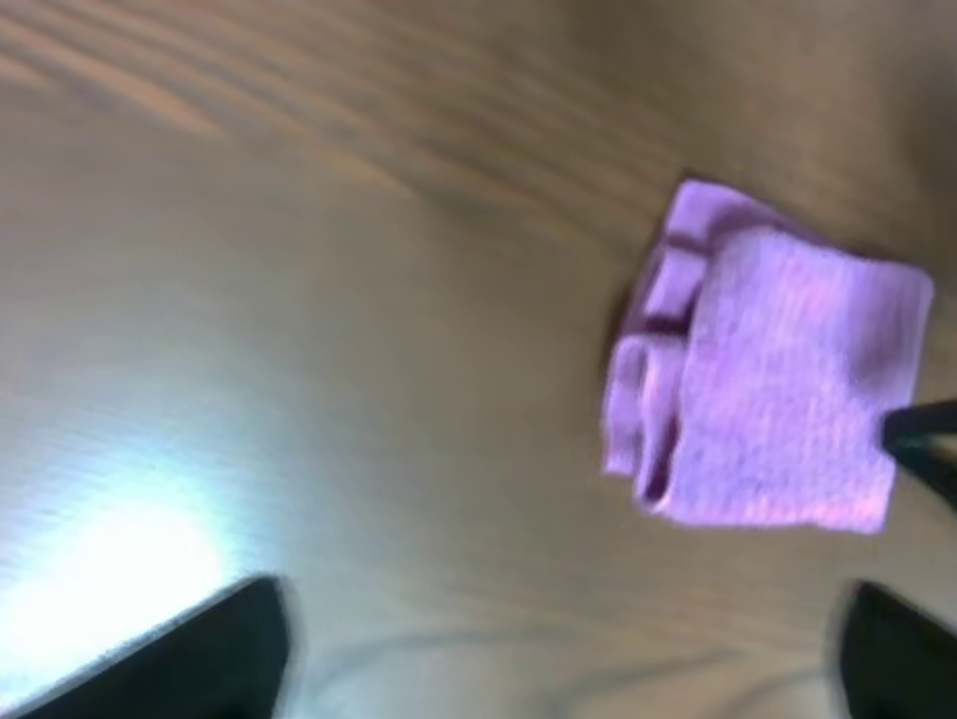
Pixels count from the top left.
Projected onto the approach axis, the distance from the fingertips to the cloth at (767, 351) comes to 22.2 centimetres.
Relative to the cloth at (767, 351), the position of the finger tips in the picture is lower.
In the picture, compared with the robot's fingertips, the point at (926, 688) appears lower.
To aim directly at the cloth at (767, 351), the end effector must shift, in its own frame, down.
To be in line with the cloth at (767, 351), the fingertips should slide 9.9 centimetres to the right.
